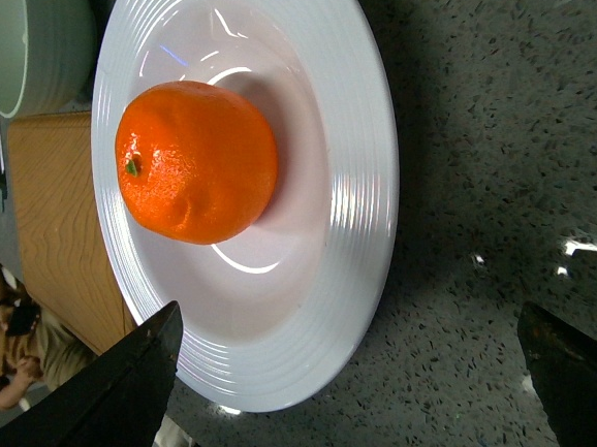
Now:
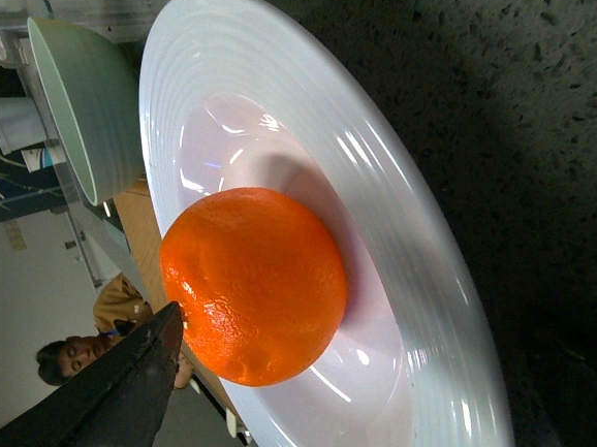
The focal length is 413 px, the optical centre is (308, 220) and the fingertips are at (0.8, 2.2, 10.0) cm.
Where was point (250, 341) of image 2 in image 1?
[203, 178]
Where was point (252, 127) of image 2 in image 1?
[241, 33]
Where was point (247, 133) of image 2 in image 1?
[232, 38]
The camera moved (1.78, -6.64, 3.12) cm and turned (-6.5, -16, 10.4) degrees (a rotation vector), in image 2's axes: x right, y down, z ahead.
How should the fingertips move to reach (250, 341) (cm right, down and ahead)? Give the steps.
Match in image 1: (203, 178)
Lens distortion: small
Corrected for the turn = (203, 178) rotated by (6.5, 16, -10.4) degrees = (309, 141)
Shift in y = 141 - 341 = -200 px
Pixels from centre = 141 - 220 = -79 px
Depth = (focal length × move down - pixels from centre × move ahead) / shift = (413 × (-6.64) - (-79) × 3.12) / (-200) = (-2742.32 - (-246.48)) / (-200) = -2495.84 / (-200) = 12.5 cm
Right of the camera = (x - centre x) × depth / focal length = (250 - 308) × 12.5 / 413 = -1.8 cm
Down from the camera = (y - centre y) × depth / focal length = (341 - 220) × 12.5 / 413 = 3.7 cm
From the fingertips = (right, down, depth) - fingertips = (-1.8, 3.7, 12.5) - (0.8, 2.2, 10.0) = (-2.6, 1.5, 2.5) cm
Between the fingers? no
